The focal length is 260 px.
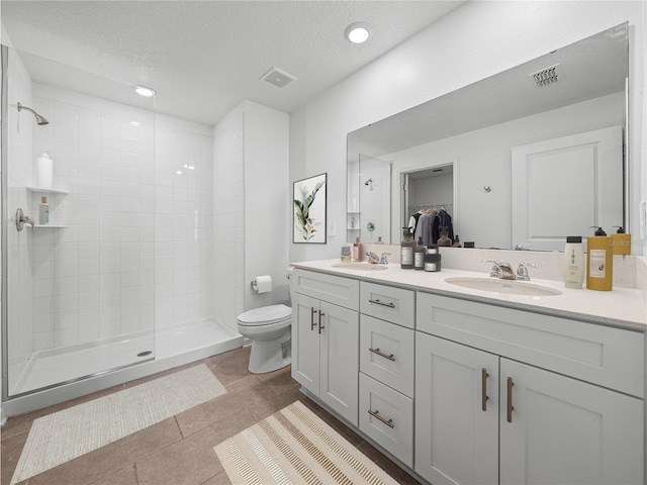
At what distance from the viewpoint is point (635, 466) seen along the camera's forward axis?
26.5 inches

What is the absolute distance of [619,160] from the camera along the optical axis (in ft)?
3.58

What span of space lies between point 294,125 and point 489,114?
6.37ft

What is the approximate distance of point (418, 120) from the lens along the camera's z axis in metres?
1.74

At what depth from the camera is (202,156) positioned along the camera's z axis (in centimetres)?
324

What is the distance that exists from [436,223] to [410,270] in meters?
0.35

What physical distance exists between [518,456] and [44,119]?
3.65m

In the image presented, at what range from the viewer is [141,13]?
1.59 meters

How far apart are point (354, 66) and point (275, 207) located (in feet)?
4.88

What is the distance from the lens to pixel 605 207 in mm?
1121

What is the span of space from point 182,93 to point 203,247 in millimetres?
1678

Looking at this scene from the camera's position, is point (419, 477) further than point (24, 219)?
No

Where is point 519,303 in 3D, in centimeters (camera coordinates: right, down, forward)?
(63, 20, 84)

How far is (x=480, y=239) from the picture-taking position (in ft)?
4.85

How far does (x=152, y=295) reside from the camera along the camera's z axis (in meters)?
2.82

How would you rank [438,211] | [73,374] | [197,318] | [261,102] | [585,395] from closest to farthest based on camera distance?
[585,395] → [438,211] → [73,374] → [261,102] → [197,318]

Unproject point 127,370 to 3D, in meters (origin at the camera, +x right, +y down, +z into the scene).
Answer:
(-1.50, 0.98, 2.00)

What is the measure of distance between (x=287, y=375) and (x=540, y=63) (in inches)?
98.4

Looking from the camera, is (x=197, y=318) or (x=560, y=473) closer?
(x=560, y=473)

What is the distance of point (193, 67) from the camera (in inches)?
82.7

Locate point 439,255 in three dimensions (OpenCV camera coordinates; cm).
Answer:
(67, 7, 152)

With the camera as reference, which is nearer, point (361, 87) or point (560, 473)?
point (560, 473)

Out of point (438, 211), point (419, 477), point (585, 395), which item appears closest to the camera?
point (585, 395)
